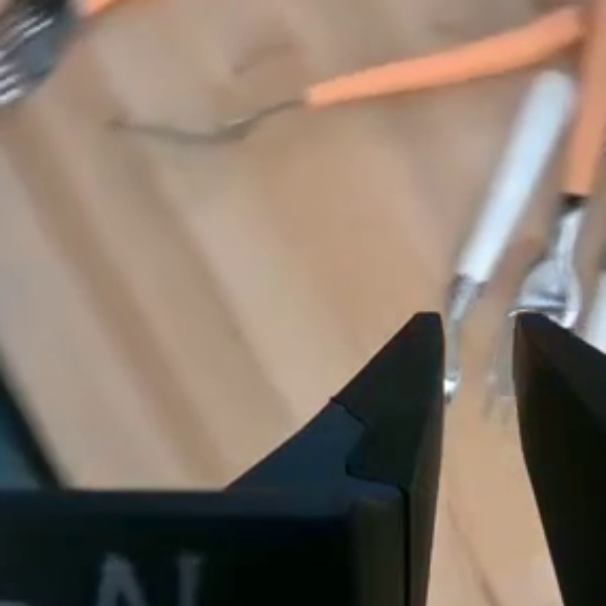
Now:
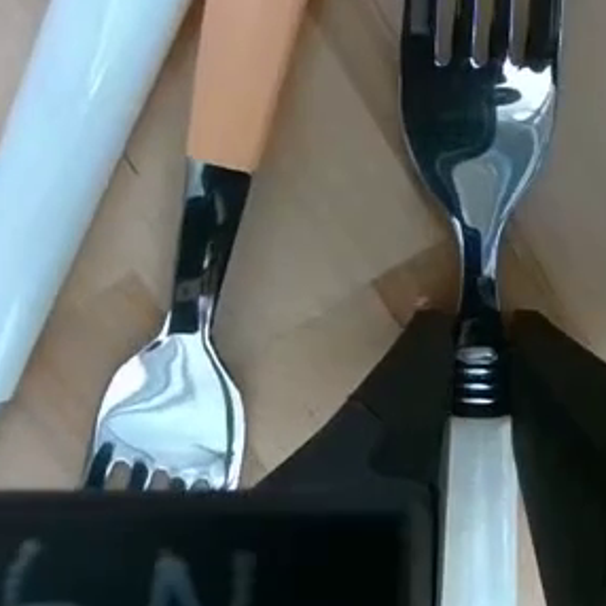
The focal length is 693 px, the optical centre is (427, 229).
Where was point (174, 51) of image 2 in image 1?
[554, 148]
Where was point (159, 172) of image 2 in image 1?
[547, 195]
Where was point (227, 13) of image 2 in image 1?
[579, 135]
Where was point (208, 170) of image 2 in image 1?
[569, 194]
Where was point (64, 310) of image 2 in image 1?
[507, 249]
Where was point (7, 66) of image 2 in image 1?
[491, 155]
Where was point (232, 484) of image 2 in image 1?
[571, 322]
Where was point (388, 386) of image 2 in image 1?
on the gripper
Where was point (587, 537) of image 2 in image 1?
on the gripper
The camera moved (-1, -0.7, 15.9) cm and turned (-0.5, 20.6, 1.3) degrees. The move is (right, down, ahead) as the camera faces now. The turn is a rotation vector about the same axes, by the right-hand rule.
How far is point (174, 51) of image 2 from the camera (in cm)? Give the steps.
Match in image 1: (554, 148)
Lens distortion: small
Corrected for the turn = (554, 148) rotated by (0.5, -20.6, -1.3) degrees = (300, 142)
Parallax in x = 300 - 174 = 126 px
Pixels from centre = 300 - 427 = -127 px
Depth = (focal length * move right - pixels from centre * move ahead) / parallax = (693 * (-1) - (-127) * 15.9) / 126 = (-693 - (-2019.3)) / 126 = 1326.3 / 126 = 10.5 cm
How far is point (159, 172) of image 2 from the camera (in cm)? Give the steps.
Match in image 1: (547, 195)
Lens distortion: small
Corrected for the turn = (547, 195) rotated by (0.5, -20.6, -1.3) degrees = (294, 189)
Parallax in x = 294 - 159 = 135 px
Pixels from centre = 294 - 427 = -133 px
Depth = (focal length * move right - pixels from centre * move ahead) / parallax = (693 * (-1) - (-133) * 15.9) / 135 = (-693 - (-2114.7)) / 135 = 1421.7 / 135 = 10.5 cm
